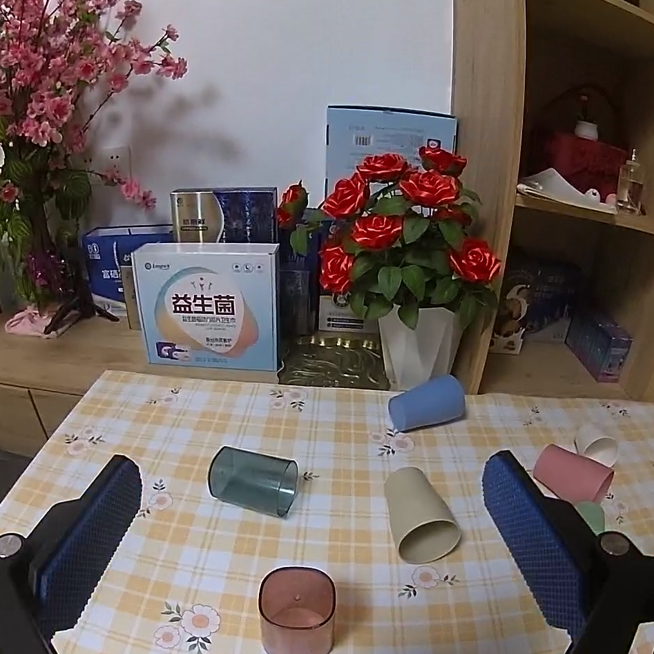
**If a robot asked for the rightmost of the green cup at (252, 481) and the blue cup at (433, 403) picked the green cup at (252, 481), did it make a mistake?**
yes

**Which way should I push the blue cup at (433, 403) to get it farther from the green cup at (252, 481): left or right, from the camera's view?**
right

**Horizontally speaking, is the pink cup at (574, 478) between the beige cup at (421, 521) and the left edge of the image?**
no

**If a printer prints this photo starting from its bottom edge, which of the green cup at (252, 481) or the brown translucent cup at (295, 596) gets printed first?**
the brown translucent cup

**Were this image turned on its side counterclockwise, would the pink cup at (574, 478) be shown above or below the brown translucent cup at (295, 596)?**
above

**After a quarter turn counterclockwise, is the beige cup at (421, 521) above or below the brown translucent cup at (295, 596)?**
above

